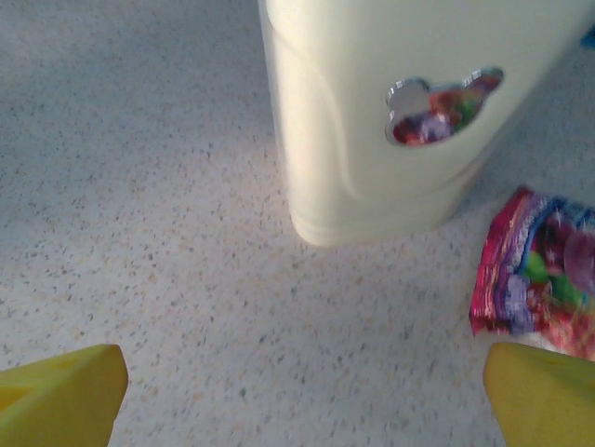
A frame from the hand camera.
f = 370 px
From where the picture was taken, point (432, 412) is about 20.0cm away.
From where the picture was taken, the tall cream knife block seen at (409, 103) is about 14.3cm away.
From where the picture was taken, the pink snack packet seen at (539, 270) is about 19.8cm away.
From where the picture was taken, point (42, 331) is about 22.6cm away.
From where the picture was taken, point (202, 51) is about 36.6cm away.
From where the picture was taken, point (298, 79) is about 13.4cm away.
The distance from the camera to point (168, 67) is 35.5cm.
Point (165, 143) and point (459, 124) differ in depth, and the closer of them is point (459, 124).
